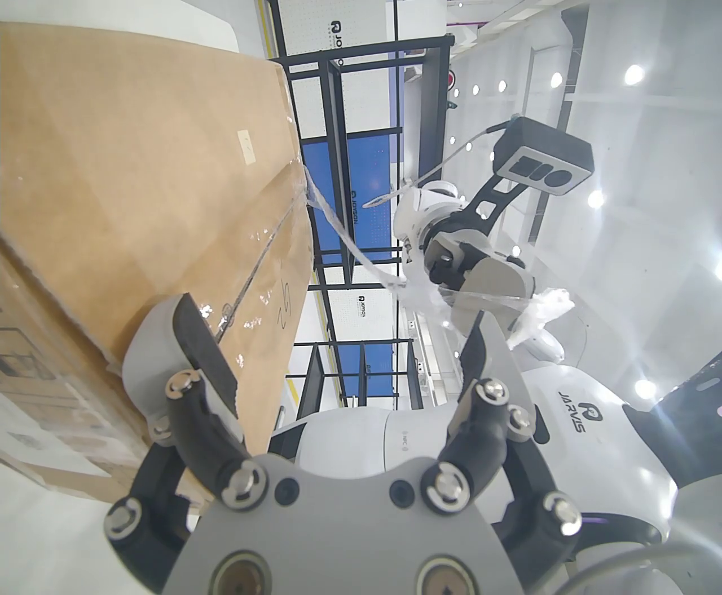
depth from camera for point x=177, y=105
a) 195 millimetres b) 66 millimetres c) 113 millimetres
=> c) 113 millimetres
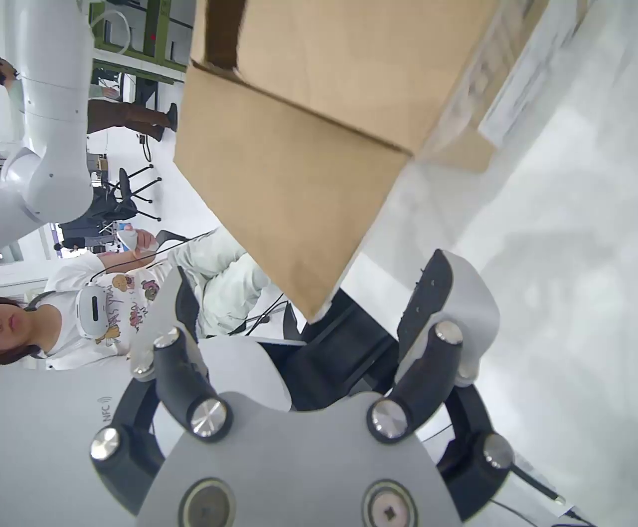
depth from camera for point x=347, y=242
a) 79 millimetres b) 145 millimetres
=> b) 145 millimetres
